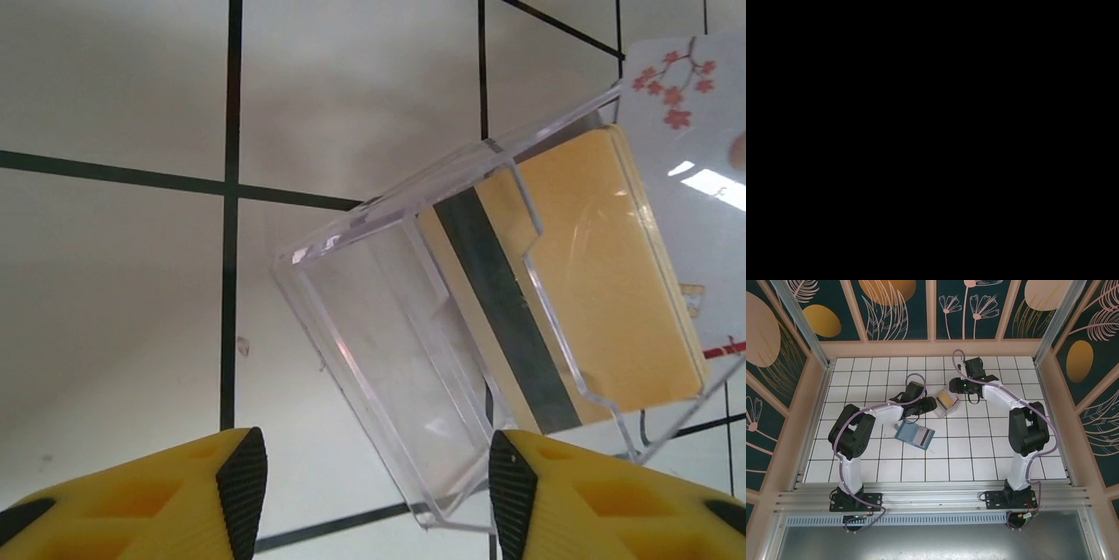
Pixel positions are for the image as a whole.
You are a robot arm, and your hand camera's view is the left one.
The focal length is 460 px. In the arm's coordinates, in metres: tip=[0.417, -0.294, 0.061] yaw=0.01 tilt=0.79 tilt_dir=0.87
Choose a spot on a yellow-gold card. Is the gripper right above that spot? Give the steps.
Yellow-gold card: pixel (583, 281)
Spot straight below the gripper: (284, 414)
Error right in the picture ≈ 0.067 m
Error up in the picture ≈ 0.038 m
Picture right, in the arm's axes = (cos(yaw), sin(yaw)) = (cos(0.01), sin(0.01)) = (1.000, 0.010)
Picture up, in the arm's axes = (-sin(yaw), cos(yaw)) = (-0.010, 1.000)
Move = error right × picture right + error up × picture up = 0.067 × (1.000, 0.010) + 0.038 × (-0.010, 1.000) = (0.067, 0.039) m
New position = tip + move = (0.417, -0.294) + (0.067, 0.039) = (0.484, -0.255) m
Length of the move = √(0.067² + 0.039²) = 0.078 m
Lined up (within 0.02 m)? 0.078 ≥ 0.02, so no
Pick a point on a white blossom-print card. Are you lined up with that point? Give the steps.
White blossom-print card: pixel (682, 105)
Spot straight below the gripper: (284, 414)
Error right in the picture ≈ 0.083 m
Error up in the picture ≈ 0.086 m
Picture right, in the arm's axes = (cos(yaw), sin(yaw)) = (cos(0.01), sin(0.01)) = (1.000, 0.010)
Picture up, in the arm's axes = (-sin(yaw), cos(yaw)) = (-0.010, 1.000)
Move = error right × picture right + error up × picture up = 0.083 × (1.000, 0.010) + 0.086 × (-0.010, 1.000) = (0.082, 0.087) m
New position = tip + move = (0.417, -0.294) + (0.082, 0.087) = (0.499, -0.207) m
Length of the move = √(0.082² + 0.087²) = 0.120 m
Lined up (within 0.02 m)? 0.120 ≥ 0.02, so no
